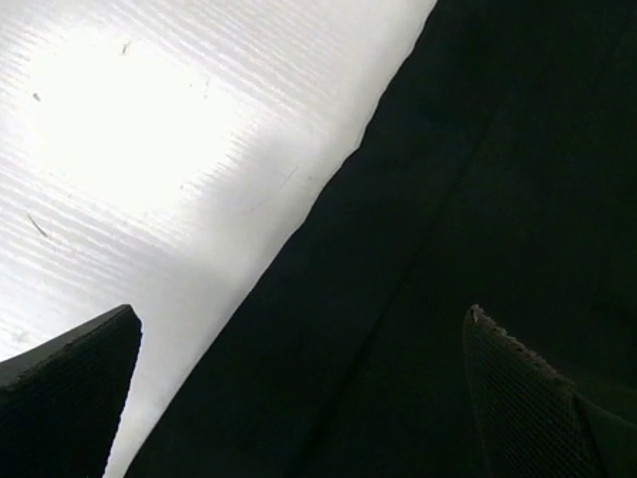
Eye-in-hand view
How far must I translate sideways so my jaws align with the fabric seen at (x=568, y=142)?
A: right 129 mm
B: left 129 mm
Answer: A: right 129 mm
Along the gripper's forward direction, how far do the fingertips have left to the fabric seen at (x=568, y=142)?
A: 457 mm
B: 138 mm
C: 76 mm
D: 252 mm
Answer: B: 138 mm
